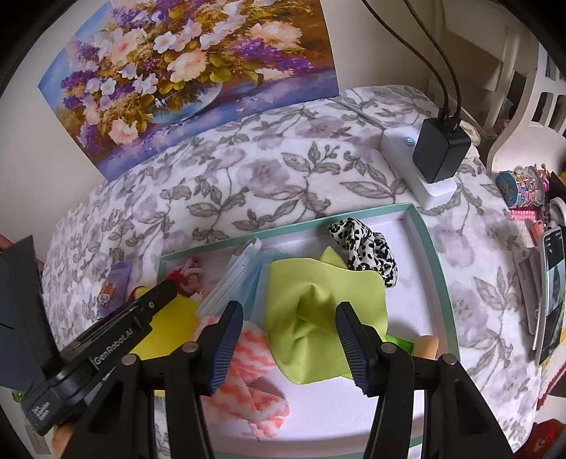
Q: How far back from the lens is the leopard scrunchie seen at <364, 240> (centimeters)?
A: about 16.1 centimeters
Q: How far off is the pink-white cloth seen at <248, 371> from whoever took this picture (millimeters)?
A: about 158 millimeters
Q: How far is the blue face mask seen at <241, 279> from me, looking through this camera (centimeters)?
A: about 18.9 centimeters
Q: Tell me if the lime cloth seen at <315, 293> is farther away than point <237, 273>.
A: no
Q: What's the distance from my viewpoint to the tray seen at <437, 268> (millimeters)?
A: about 167 millimeters
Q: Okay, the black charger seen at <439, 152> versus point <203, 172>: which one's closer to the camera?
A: the black charger seen at <439, 152>
